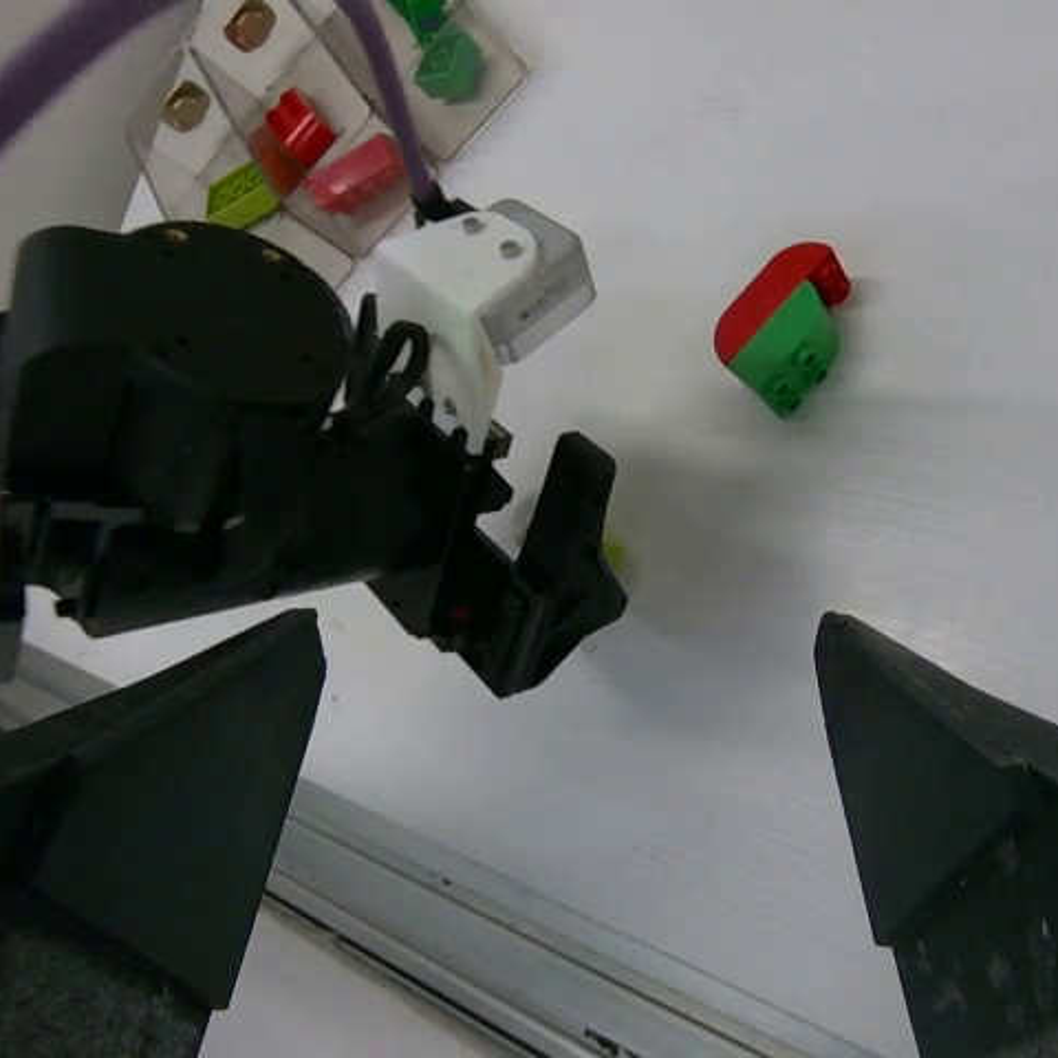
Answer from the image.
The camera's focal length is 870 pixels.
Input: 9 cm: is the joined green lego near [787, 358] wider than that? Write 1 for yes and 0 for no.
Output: 0
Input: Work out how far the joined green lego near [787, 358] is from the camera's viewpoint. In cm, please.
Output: It's about 34.7 cm away.
